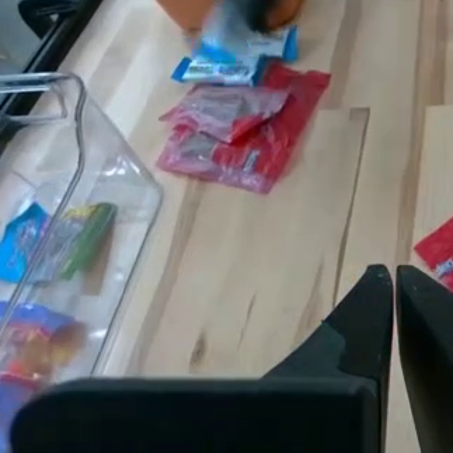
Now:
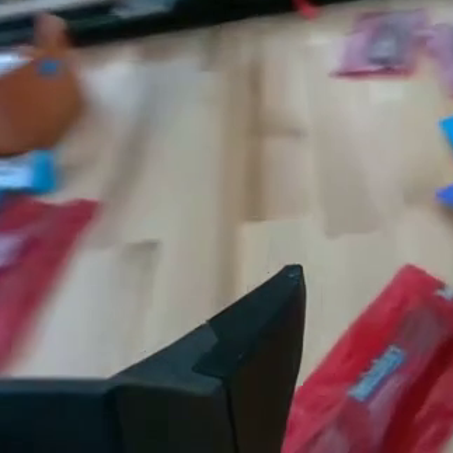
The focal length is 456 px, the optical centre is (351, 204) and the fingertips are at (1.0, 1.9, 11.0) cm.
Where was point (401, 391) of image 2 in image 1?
out of view
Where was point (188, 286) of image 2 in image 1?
[390, 142]
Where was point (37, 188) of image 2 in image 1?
[285, 57]
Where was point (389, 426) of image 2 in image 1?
out of view
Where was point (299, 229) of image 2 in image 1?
out of view
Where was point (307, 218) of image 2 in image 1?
out of view
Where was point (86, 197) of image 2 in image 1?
[321, 69]
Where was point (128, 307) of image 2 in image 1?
[352, 150]
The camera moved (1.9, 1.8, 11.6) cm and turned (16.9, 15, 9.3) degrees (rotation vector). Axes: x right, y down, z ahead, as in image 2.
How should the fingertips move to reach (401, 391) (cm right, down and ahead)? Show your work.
In image 1: out of view, so can't triangulate
Depth by eye ≈ 16.4 cm
Right of the camera = (x − centre x) × depth / focal length = (401 − 351) × 16.4 / 456 = 1.8 cm
Down from the camera = (y − centre y) × depth / focal length = (391 − 204) × 16.4 / 456 = 6.7 cm
From the fingertips = (right, down, depth) − fingertips = (1.8, 6.7, 16.4) − (1.0, 1.9, 11.0) = (0.8, 4.8, 5.4) cm
Between the fingers? no
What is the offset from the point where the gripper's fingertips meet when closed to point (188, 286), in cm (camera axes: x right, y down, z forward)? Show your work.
In image 1: (390, 142)
Lens distortion: small
With the camera's turn undone = (390, 142) rotated by (-16.9, -15, -9.3) degrees = (270, 282)
Disparity in x = 270 − 188 = 82 px
Pixels from centre = 270 − 351 = -81 px
Depth = (focal length × move right − pixels from centre × move ahead) / disparity = (456 × 1.9 − (-81) × 11.6) / 82 = (866.4 − (-939.6)) / 82 = 1806 / 82 = 22.0 cm
Right of the camera = (x − centre x) × depth / focal length = (188 − 351) × 22.0 / 456 = -7.9 cm
Down from the camera = (y − centre y) × depth / focal length = (286 − 204) × 22.0 / 456 = 4.0 cm
From the fingertips = (right, down, depth) − fingertips = (-7.9, 4.0, 22.0) − (1.0, 1.9, 11.0) = (-8.9, 2.1, 11.0) cm
Between the fingers? no
